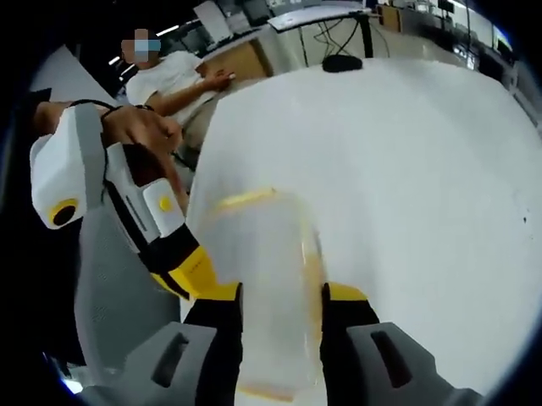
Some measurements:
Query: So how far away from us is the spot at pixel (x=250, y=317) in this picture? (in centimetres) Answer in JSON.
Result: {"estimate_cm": 17.9}
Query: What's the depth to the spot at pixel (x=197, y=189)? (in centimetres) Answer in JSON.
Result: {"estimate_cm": 30.1}
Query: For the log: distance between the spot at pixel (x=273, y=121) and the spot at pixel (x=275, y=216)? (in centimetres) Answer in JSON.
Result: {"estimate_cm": 18.7}
